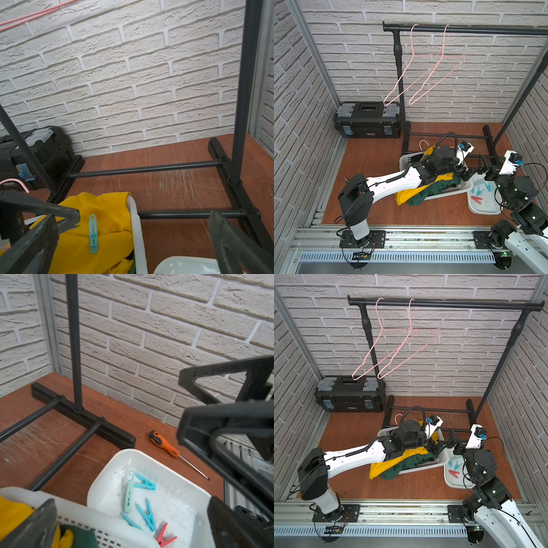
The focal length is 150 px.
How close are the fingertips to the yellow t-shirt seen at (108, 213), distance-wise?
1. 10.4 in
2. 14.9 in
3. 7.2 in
1.
